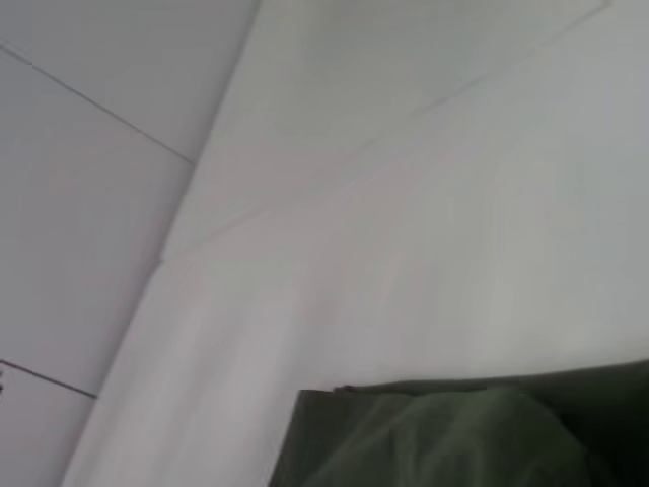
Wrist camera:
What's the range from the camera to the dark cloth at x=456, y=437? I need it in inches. approx. 8.7in
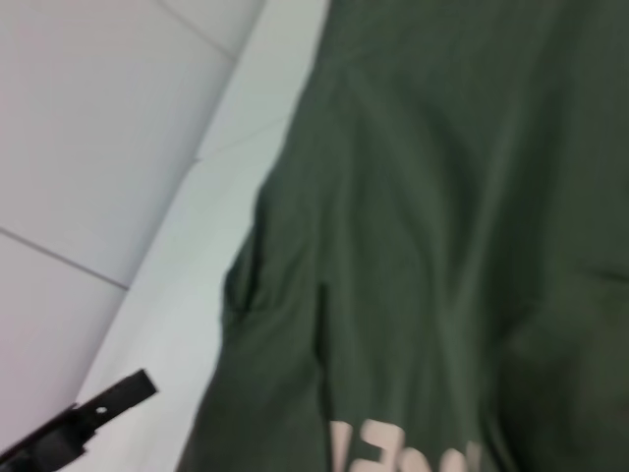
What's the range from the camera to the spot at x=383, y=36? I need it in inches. approx. 21.6in
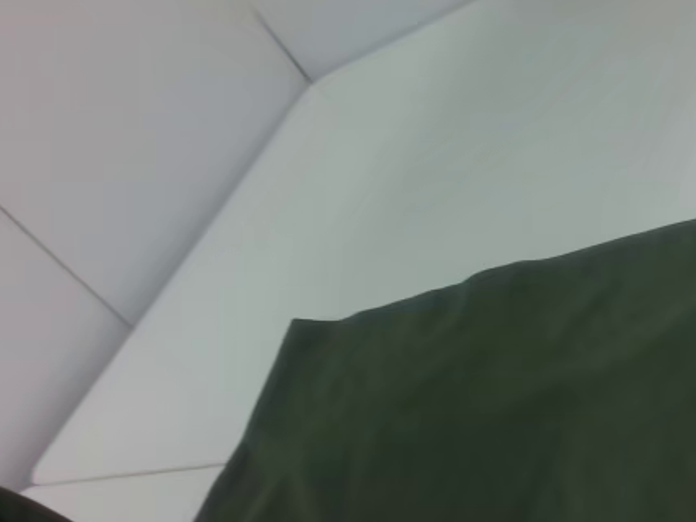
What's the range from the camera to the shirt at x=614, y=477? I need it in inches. approx. 16.9in
